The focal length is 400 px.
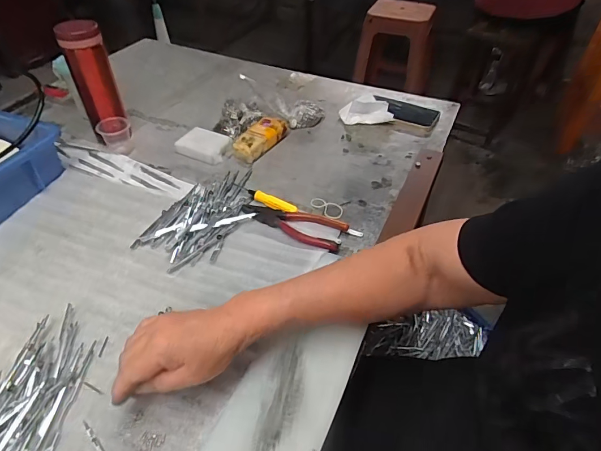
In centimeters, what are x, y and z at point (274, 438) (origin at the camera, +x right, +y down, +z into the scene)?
(-2.3, 18.5, 34.4)

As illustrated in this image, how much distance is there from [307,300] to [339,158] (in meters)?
0.348

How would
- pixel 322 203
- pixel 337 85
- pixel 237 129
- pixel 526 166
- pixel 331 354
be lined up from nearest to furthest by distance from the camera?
pixel 331 354, pixel 322 203, pixel 237 129, pixel 337 85, pixel 526 166

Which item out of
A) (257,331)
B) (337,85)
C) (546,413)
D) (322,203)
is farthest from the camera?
(337,85)

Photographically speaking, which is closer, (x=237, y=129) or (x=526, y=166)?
(x=237, y=129)

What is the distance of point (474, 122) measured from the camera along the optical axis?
5.365ft

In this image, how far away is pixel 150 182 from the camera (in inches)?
24.08

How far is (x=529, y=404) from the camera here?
0.232 m

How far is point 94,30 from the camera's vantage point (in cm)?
56.6

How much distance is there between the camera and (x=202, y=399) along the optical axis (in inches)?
14.70

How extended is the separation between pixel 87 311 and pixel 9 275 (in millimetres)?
124

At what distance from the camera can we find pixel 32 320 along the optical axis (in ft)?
1.426

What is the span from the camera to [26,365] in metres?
0.380

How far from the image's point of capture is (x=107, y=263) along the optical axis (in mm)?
494

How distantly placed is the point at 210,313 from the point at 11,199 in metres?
0.392

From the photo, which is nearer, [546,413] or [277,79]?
[546,413]

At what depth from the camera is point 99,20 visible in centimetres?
223.8

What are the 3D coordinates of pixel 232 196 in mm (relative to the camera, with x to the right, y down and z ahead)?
(-100, -43, 582)

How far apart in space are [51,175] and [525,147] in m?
1.589

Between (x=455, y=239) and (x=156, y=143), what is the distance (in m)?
0.537

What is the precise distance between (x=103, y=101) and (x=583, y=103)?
4.829 ft

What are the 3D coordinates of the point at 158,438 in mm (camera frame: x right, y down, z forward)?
(-126, 189, 351)

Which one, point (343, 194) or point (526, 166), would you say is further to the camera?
point (526, 166)
